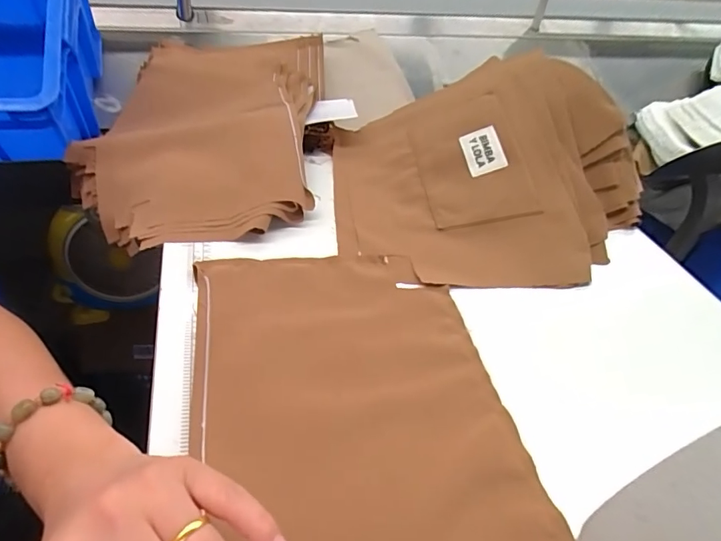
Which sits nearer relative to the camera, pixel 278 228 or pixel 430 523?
pixel 430 523

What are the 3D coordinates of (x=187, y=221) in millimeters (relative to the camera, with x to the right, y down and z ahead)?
(-183, -52, 474)

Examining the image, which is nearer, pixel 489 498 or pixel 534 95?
pixel 489 498

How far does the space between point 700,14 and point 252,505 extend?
55.56 inches

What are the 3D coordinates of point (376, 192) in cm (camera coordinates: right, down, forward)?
(1.7, -9.4, 57.0)

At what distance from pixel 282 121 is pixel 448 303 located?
324 mm

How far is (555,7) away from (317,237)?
0.871 metres

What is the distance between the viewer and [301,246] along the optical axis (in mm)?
477

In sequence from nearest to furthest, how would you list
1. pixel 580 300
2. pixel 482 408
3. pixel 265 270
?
pixel 482 408, pixel 265 270, pixel 580 300

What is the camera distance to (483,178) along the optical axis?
1.803ft

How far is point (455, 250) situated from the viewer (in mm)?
492

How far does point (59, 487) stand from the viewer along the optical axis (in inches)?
8.62

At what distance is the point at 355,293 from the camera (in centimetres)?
43.2

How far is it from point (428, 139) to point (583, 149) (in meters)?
0.177

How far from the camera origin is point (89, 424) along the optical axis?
0.255 meters

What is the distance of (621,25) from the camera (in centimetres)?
110.0

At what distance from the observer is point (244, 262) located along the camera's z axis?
1.451ft

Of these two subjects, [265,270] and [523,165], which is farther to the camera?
[523,165]

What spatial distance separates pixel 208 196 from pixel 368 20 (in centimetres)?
60.7

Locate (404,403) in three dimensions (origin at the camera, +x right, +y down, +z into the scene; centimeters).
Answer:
(3.1, 10.0, 34.9)

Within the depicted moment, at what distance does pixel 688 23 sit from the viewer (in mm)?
1140

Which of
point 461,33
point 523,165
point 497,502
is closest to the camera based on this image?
point 497,502

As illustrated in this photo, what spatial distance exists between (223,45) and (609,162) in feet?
2.106
